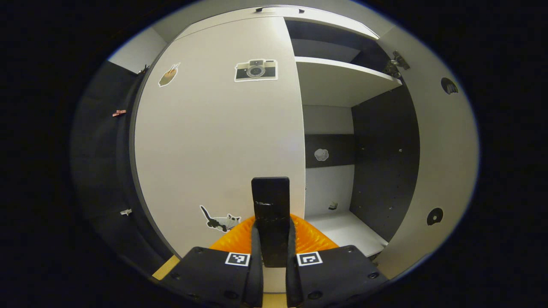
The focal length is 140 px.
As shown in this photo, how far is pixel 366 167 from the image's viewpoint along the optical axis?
35.9 cm

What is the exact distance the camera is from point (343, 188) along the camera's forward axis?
0.46 meters

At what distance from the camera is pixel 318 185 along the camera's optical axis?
0.46 m

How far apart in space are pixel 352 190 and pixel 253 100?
493 millimetres

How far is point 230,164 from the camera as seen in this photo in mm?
145

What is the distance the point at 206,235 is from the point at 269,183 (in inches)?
6.10

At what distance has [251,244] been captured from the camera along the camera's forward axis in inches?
3.27

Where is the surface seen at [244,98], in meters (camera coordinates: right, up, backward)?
(-0.032, 0.073, -0.141)

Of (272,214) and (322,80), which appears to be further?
(322,80)

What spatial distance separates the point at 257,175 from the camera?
0.477ft

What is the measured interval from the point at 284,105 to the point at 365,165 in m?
0.37

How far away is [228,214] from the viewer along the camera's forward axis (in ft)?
0.49

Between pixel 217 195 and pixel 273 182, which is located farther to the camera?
pixel 217 195

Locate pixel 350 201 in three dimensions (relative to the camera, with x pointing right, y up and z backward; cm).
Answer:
(30.6, -20.4, -44.9)

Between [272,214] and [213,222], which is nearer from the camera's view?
[272,214]

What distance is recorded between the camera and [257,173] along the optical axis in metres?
0.14

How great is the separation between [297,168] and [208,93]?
148mm
